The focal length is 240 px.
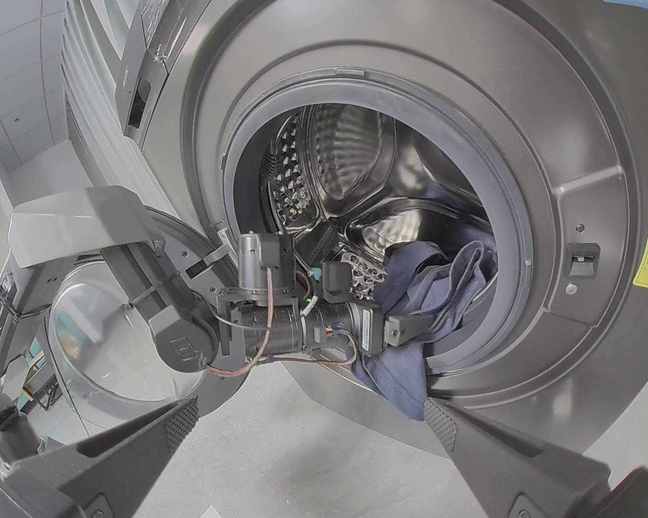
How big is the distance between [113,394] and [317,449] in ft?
1.57

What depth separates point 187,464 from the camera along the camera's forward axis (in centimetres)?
51.6

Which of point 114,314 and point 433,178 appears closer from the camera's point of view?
point 114,314

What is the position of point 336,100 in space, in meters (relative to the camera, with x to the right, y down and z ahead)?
(0.009, -0.101, 0.139)

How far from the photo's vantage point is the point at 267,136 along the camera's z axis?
21.2 cm

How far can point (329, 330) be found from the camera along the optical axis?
226 millimetres

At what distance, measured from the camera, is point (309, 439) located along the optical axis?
0.51 m

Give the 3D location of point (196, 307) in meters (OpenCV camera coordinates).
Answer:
(-0.111, 0.041, 0.189)

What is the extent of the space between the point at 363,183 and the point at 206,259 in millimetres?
342

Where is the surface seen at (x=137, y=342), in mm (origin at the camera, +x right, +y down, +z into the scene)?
(-317, 138, 323)

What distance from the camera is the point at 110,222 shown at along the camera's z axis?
0.15 metres

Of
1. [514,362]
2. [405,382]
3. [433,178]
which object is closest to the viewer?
[514,362]

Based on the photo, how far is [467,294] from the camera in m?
0.26

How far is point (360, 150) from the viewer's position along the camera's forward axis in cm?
45.6

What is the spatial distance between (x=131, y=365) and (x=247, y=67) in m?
0.48

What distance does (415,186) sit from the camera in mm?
425

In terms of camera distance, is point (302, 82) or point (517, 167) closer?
point (517, 167)

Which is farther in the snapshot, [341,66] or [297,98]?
[297,98]

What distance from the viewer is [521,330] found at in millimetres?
153

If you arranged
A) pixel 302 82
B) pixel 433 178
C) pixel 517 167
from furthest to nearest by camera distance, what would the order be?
pixel 433 178
pixel 302 82
pixel 517 167

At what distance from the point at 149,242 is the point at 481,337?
29.7 cm

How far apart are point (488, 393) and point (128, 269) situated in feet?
1.21

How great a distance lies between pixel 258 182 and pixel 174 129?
0.408ft
